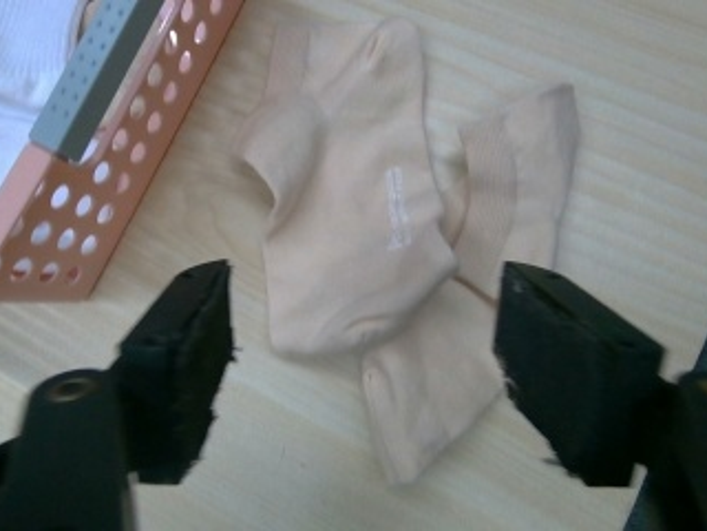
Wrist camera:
If I drew a straight line from point (575, 399) to the beige socks at (356, 222), how long would it be? [inches] Just the number.
6
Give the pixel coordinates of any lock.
Lock not found
